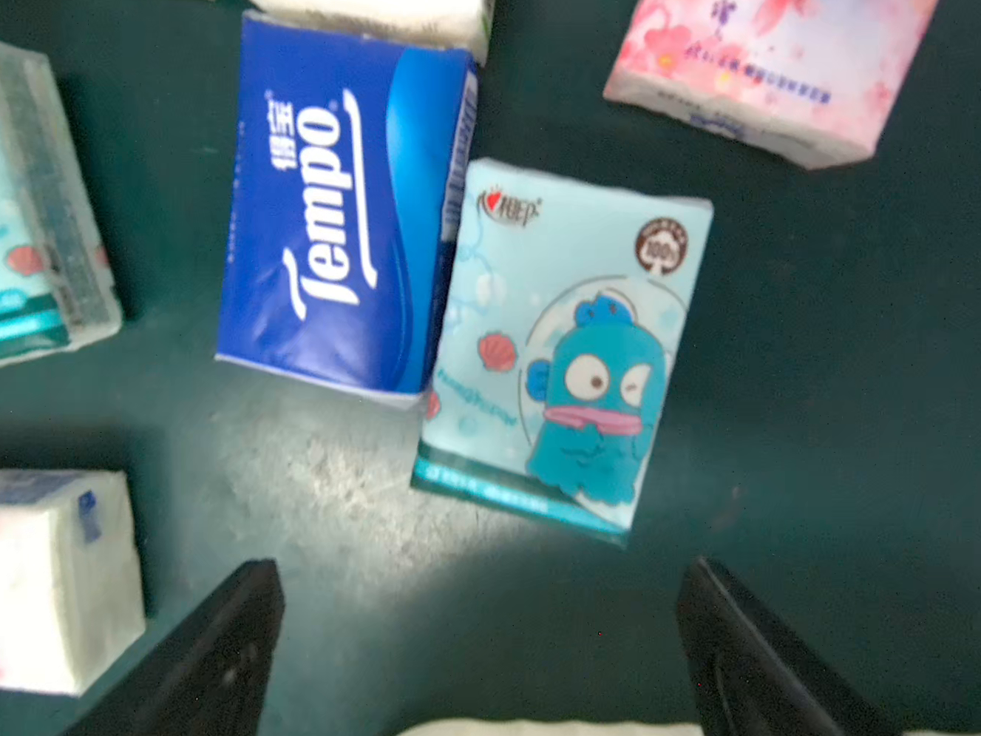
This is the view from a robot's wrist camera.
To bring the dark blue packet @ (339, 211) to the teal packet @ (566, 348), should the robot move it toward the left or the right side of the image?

right

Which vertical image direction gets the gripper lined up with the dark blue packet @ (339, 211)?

up

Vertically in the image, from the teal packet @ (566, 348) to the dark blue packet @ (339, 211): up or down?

up

